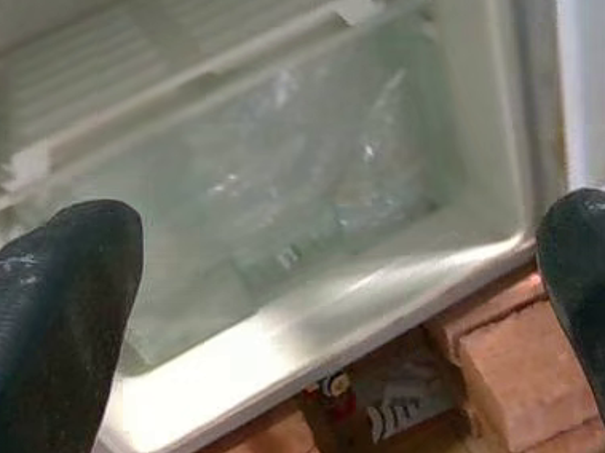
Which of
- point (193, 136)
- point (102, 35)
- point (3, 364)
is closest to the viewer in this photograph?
point (3, 364)

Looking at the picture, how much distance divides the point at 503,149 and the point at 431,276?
0.141 meters

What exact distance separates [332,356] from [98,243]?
0.526 m

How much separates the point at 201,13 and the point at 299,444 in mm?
416

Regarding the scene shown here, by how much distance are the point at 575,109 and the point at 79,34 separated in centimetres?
47.4

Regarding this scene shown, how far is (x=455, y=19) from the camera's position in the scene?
1.684 ft

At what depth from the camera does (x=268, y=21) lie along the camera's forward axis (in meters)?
0.516

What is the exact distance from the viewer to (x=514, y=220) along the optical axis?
0.609 metres

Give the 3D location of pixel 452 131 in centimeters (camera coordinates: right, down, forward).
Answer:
(14.4, -9.2, 62.0)

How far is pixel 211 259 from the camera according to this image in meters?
0.602

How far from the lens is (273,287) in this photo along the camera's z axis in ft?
2.125

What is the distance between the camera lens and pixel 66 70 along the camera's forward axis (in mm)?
567

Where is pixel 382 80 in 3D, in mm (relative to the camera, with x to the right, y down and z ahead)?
(70, -128, 564)

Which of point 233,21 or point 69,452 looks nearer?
point 69,452

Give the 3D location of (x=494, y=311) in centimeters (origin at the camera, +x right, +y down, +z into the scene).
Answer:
(18.5, 8.2, 63.0)

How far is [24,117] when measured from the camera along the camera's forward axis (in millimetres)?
522

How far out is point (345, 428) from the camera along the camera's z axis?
2.637ft

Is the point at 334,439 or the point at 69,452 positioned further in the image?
the point at 334,439

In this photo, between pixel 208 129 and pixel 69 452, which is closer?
pixel 69 452

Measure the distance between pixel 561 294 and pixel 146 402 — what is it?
22.20 inches

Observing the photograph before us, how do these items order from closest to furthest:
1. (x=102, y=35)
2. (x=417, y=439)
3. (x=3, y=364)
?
(x=3, y=364)
(x=102, y=35)
(x=417, y=439)

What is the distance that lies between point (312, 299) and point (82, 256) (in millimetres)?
566

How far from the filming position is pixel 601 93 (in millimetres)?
372
